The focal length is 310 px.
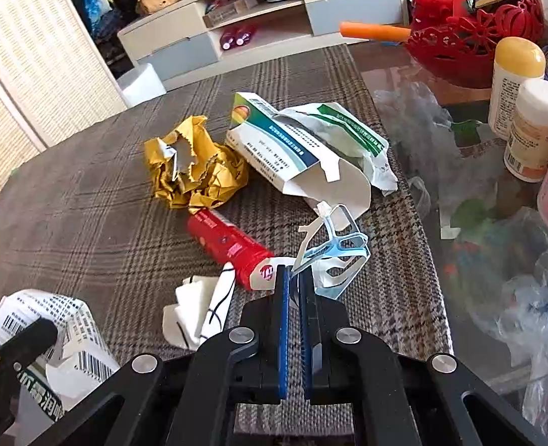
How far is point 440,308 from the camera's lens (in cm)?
17.8

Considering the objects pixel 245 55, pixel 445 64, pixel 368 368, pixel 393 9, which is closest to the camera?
pixel 368 368

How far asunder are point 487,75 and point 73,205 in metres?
0.593

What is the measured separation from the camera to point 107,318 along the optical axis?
0.871 ft

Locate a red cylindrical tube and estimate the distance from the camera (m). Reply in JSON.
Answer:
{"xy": [230, 243], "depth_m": 0.235}

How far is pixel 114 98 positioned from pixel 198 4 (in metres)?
0.619

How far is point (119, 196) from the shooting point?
1.254 feet

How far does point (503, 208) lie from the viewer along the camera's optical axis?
27.1cm

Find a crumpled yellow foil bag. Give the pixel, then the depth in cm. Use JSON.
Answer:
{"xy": [194, 165], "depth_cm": 25.5}

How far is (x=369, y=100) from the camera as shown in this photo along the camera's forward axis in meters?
0.335

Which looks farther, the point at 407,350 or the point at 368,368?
the point at 407,350

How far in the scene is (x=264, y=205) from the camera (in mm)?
289

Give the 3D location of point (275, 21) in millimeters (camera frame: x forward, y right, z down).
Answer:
(1466, -7, -1116)

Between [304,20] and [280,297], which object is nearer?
[280,297]

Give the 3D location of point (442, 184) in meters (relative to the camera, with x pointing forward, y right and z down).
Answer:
(0.346, 0.212, -0.045)

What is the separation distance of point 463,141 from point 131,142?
0.533 meters

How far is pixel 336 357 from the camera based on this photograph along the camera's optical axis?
7.5 centimetres

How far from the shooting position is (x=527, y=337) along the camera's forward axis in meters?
0.218

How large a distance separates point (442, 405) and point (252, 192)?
0.269 m
